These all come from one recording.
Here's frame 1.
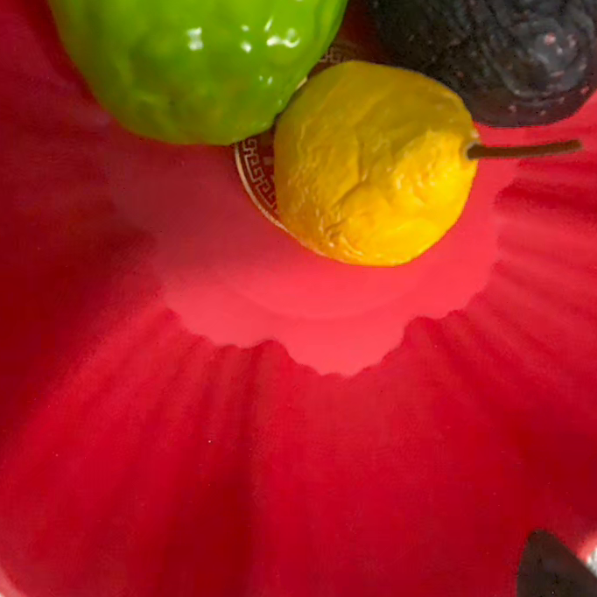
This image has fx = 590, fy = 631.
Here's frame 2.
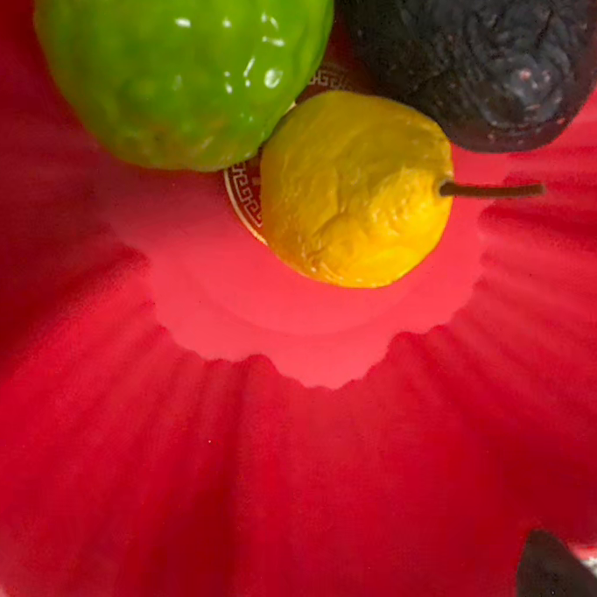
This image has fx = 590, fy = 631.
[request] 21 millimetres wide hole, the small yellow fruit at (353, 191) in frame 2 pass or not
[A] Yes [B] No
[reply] B
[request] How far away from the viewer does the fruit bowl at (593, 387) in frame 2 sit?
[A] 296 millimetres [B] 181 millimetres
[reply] B
